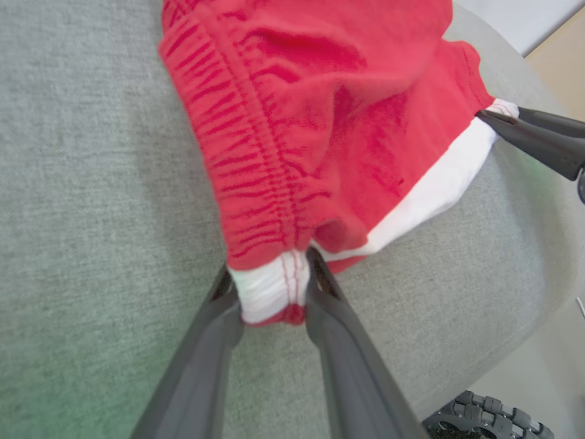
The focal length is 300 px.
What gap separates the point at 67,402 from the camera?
0.070 m

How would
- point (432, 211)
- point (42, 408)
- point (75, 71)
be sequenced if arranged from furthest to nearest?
point (432, 211), point (75, 71), point (42, 408)

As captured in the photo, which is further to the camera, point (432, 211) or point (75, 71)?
point (432, 211)

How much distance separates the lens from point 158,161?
9.4cm

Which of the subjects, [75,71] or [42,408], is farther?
[75,71]

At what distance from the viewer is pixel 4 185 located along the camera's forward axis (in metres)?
0.071

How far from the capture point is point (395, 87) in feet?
0.451

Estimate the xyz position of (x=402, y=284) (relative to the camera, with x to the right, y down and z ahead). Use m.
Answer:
(0.051, 0.031, 0.147)

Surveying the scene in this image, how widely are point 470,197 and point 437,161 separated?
48 millimetres

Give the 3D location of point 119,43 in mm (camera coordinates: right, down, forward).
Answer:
(-64, -66, 102)

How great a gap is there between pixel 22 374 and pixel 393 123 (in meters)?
0.167

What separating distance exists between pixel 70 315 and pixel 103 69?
0.081 m

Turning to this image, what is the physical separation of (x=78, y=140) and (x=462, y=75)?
0.246 metres

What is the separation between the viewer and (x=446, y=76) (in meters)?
0.207

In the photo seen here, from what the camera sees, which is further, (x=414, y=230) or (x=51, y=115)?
(x=414, y=230)

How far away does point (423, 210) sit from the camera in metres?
0.152

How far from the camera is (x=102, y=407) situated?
0.073 m

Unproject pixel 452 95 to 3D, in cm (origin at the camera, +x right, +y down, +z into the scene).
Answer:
(10.4, -8.1, 20.1)

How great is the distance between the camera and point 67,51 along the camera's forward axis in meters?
0.092

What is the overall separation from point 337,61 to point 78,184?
101mm

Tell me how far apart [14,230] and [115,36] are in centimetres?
7.9

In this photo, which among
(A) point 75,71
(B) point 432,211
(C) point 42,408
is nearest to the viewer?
(C) point 42,408

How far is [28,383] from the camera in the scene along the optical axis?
0.067 m
